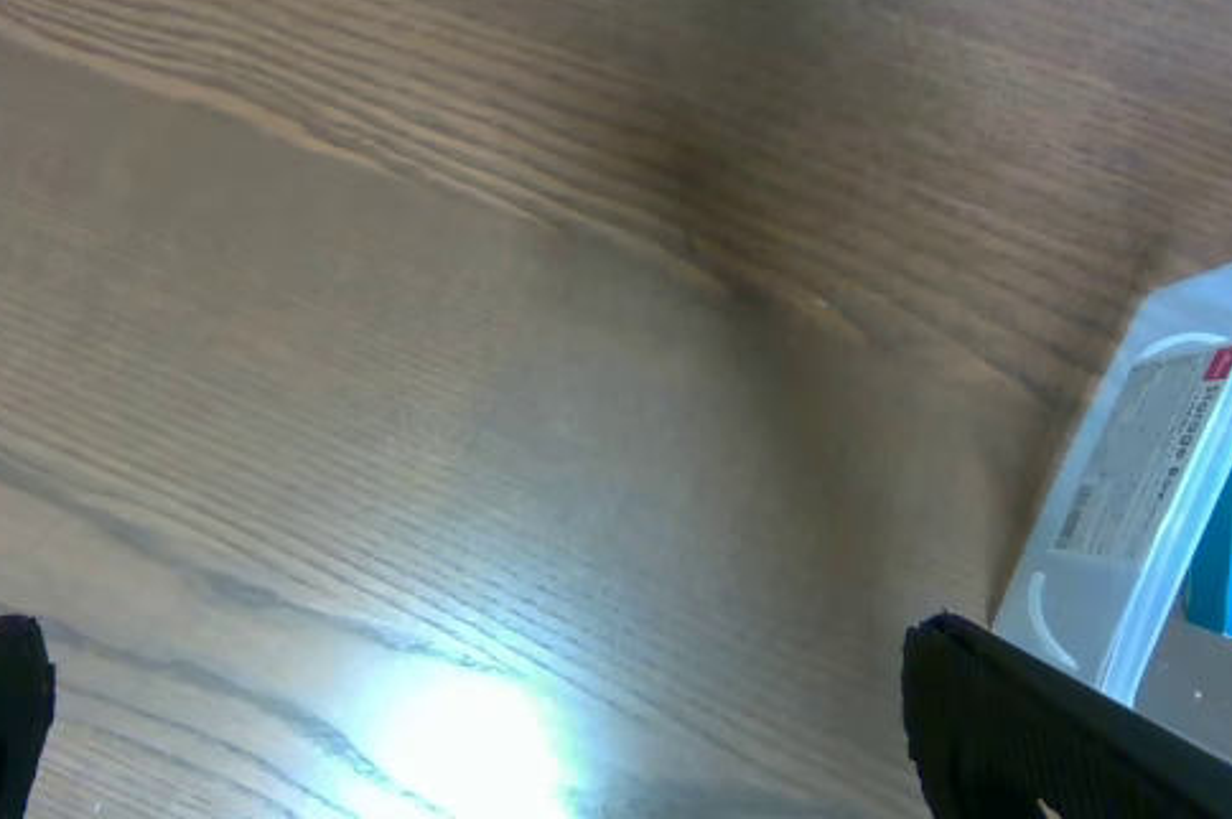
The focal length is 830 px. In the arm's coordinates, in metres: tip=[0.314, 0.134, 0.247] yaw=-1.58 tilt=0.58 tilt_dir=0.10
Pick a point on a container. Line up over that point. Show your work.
Container: pixel (1205, 382)
Spot straight below the gripper: (542, 515)
Offset right in the picture ~ 0.221 m
Offset up in the picture ~ 0.049 m
Picture right, in the arm's axes = (cos(yaw), sin(yaw)) = (cos(-1.58), sin(-1.58)) = (-0.009, -1.000)
Picture up, in the arm's axes = (-sin(yaw), cos(yaw)) = (1.000, -0.009)
Move = offset right * picture right + offset up * picture up = 0.221 * (-0.009, -1.000) + 0.049 * (1.000, -0.009) = (0.047, -0.221) m
Goal = tip + move = (0.314, 0.134) + (0.047, -0.221) = (0.361, -0.087) m
Distance to move = sqrt(0.047**2 + (-0.221)**2) = 0.226 m
Lined up to begin with (within 0.02 m)? 0.226 >= 0.02, so no
